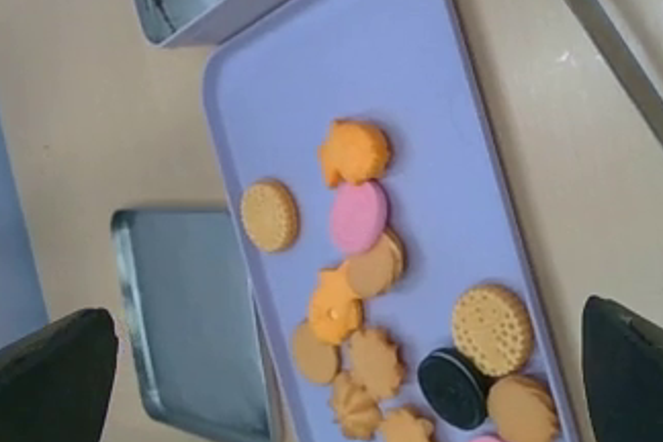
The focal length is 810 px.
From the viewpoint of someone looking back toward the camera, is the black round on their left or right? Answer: Left
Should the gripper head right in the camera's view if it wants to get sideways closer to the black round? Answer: Yes
